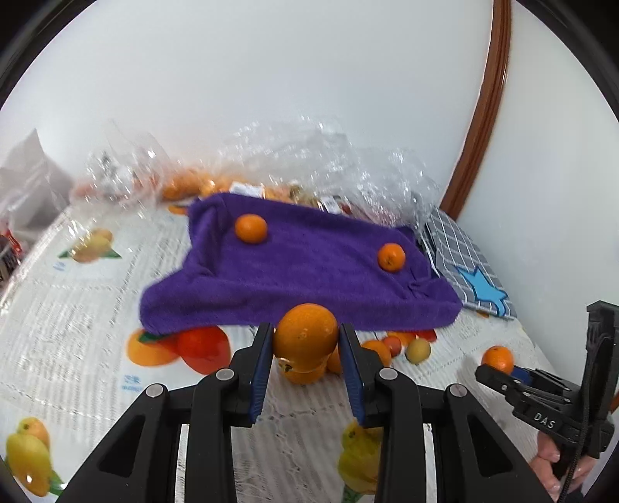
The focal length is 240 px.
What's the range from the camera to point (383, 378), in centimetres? around 7.4 cm
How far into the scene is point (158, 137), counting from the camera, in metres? around 0.353 m
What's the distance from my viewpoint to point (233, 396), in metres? around 0.070 m
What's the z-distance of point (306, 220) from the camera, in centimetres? around 37.2 cm
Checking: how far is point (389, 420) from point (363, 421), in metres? around 0.011 m
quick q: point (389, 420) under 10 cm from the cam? yep
